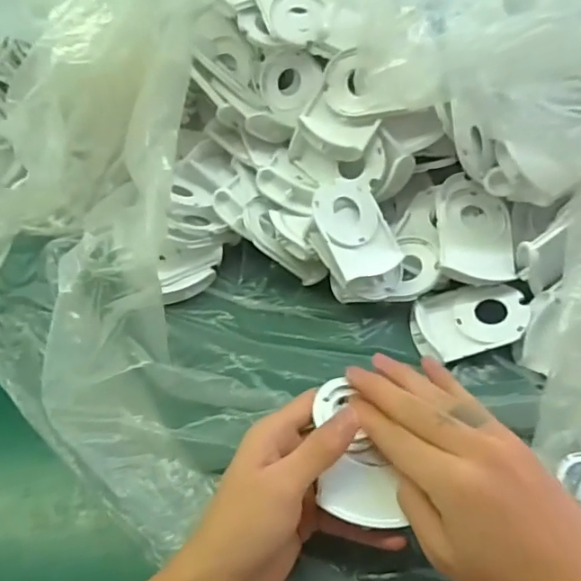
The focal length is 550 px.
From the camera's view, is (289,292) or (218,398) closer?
(218,398)

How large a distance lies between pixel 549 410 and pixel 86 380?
12.25 inches

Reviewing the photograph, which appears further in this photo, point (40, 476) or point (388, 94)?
point (388, 94)

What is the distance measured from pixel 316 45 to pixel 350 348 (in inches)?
10.07

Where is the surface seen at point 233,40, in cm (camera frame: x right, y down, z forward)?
(-5.2, -22.9, 50.7)

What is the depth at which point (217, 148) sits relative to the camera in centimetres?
50.0

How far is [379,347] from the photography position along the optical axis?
1.394 feet

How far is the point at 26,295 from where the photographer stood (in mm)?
461

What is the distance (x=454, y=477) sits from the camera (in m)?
0.26

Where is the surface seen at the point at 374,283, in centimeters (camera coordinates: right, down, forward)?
(6.3, -0.5, 41.8)

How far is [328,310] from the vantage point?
44.7cm

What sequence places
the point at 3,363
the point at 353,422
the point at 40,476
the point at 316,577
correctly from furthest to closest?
the point at 3,363, the point at 40,476, the point at 316,577, the point at 353,422

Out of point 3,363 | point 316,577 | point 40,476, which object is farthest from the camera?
point 3,363

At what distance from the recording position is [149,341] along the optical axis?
38.5 centimetres

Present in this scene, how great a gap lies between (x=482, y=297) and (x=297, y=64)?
0.849ft

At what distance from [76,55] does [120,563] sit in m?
0.34

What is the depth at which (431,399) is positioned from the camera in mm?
309

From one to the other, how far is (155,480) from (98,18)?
31.3cm

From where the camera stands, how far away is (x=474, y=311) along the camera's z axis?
0.42m

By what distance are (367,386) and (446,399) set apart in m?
0.04

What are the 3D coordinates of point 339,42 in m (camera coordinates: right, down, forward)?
(0.039, -0.200, 0.451)

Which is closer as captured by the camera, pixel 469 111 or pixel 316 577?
pixel 316 577

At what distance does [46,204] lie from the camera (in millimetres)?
444
